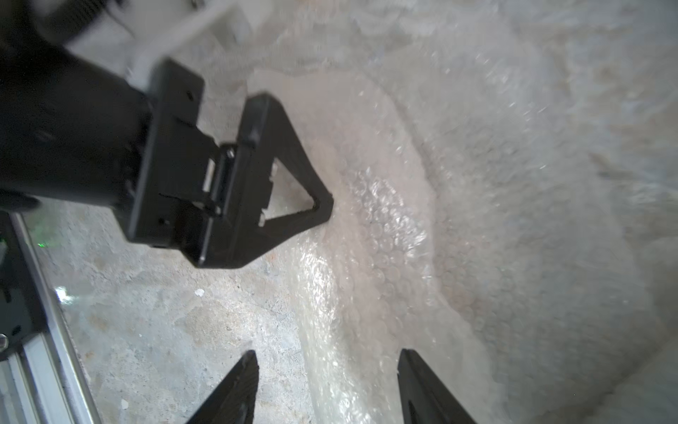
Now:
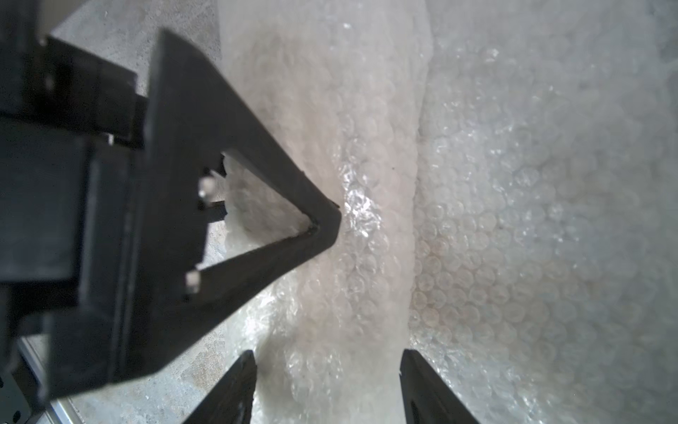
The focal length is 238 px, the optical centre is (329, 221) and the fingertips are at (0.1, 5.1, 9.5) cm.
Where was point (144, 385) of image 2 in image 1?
[141, 325]
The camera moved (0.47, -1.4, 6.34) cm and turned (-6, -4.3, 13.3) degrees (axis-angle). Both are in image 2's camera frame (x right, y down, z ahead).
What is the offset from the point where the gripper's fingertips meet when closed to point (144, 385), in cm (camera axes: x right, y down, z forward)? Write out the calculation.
Same point in image 1: (141, 325)
Lens distortion: small
Corrected for the turn = (141, 325) rotated by (6, 4.3, -13.3) degrees = (199, 327)
Parallax in y = 327 - 385 = -58 px
Pixels from centre = 327 - 221 = 106 px
Depth = (focal length · move down - pixels from centre · move ahead) / parallax = (238 · (-1.4) - 106 · 6.34) / (-58) = (-333.2 - 672.04) / (-58) = -1005.24 / (-58) = 17.3 cm
Right of the camera ≈ -13.5 cm
Down from the camera ≈ 11.1 cm
From the fingertips = (right, down, depth) - fingertips = (-13.5, 11.1, 17.3) - (0.1, 5.1, 9.5) = (-13.6, 6.0, 7.8) cm
Between the fingers? no
